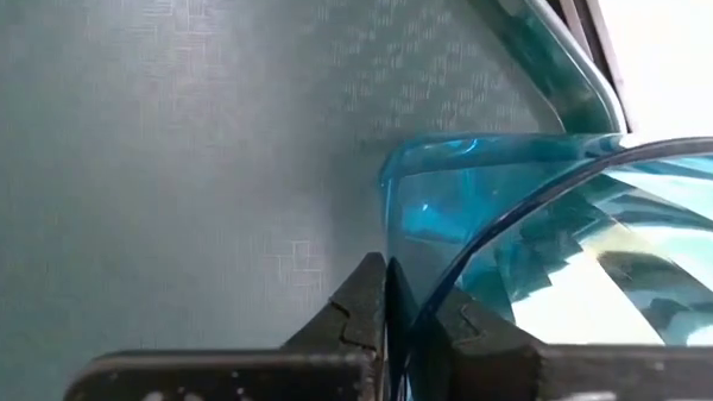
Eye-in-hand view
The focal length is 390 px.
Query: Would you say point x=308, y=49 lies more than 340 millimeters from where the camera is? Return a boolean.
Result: false
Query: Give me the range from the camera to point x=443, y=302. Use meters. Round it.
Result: 0.07 meters
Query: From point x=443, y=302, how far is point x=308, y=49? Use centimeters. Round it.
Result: 17 centimeters
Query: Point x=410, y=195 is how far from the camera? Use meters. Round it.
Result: 0.21 meters
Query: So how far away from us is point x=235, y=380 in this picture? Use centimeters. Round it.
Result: 3 centimeters
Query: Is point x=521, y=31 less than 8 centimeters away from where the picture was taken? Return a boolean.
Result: false
